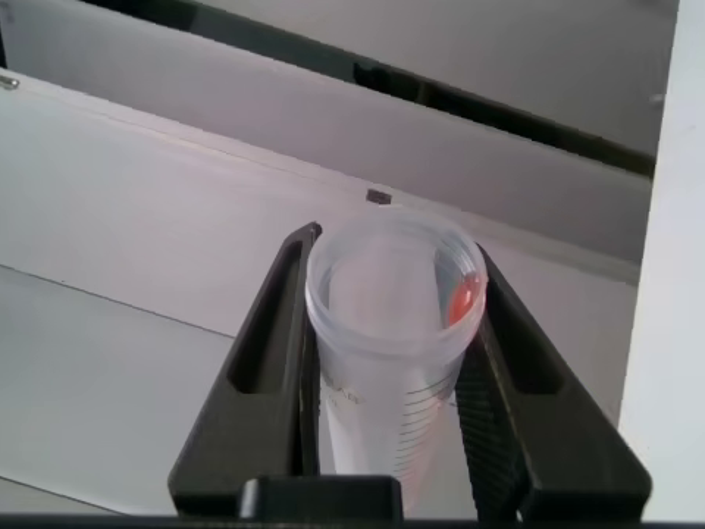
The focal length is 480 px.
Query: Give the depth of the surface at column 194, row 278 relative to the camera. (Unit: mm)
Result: From the viewpoint of this photo, the surface at column 194, row 278 is 961 millimetres away.
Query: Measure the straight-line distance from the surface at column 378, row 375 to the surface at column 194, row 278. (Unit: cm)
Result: The distance separating the surface at column 378, row 375 and the surface at column 194, row 278 is roughly 92.9 centimetres.
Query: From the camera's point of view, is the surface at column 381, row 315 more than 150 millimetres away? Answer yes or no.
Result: no
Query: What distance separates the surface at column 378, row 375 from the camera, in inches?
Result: The surface at column 378, row 375 appears at a camera distance of 3.6 inches.
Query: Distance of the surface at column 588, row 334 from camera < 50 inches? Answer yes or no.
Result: yes
